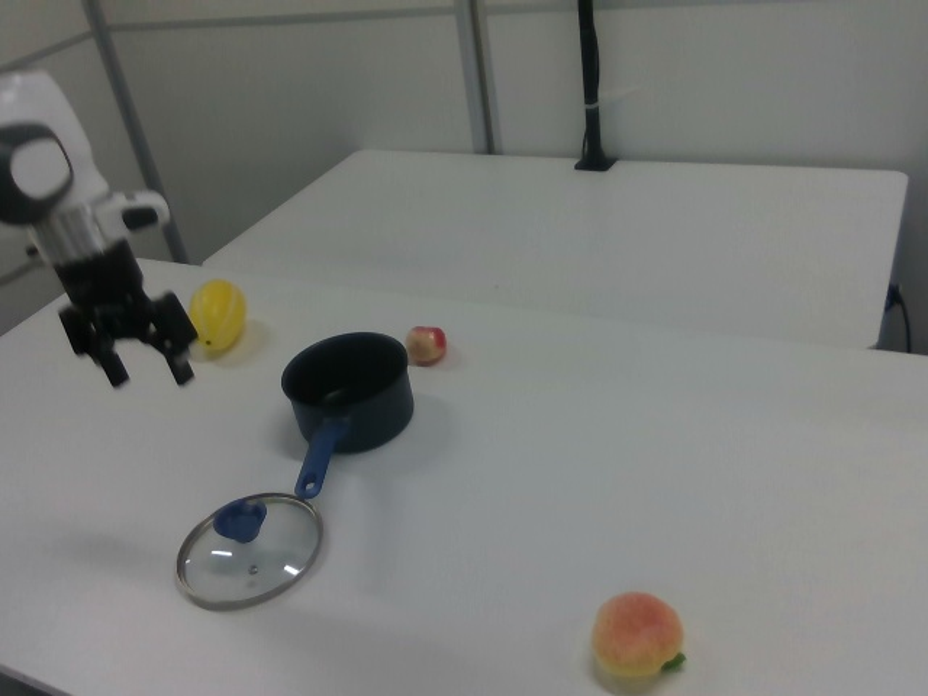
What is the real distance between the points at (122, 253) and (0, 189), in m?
0.163
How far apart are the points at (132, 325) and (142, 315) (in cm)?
1.6
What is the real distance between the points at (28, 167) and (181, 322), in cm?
21.8
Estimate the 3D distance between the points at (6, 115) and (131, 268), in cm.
18.9
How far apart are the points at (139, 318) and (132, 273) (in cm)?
4.6
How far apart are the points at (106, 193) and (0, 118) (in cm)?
12.6
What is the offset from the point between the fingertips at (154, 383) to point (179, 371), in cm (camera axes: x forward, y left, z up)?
-3.4, -3.8, 1.4
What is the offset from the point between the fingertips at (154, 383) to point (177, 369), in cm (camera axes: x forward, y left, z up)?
-3.5, -3.7, 1.7
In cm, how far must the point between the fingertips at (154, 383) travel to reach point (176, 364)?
5.7
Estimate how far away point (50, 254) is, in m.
0.852
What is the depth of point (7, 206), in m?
0.740
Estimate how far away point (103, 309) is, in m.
0.915
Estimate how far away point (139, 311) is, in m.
0.900
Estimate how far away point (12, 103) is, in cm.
77.2
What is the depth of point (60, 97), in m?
0.820
